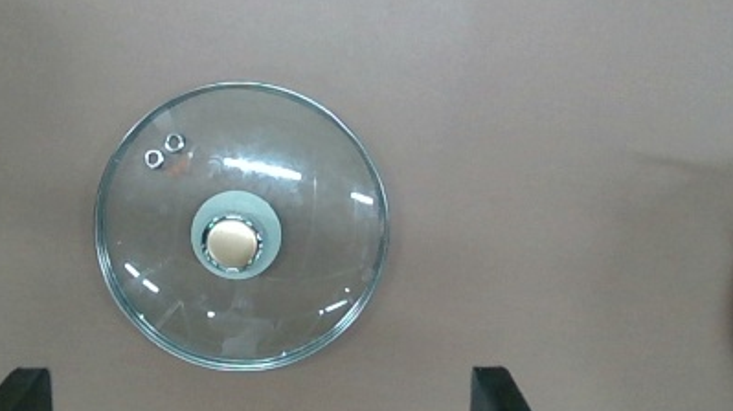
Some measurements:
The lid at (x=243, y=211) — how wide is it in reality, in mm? 240 mm
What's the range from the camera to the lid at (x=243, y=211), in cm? 55.7 cm
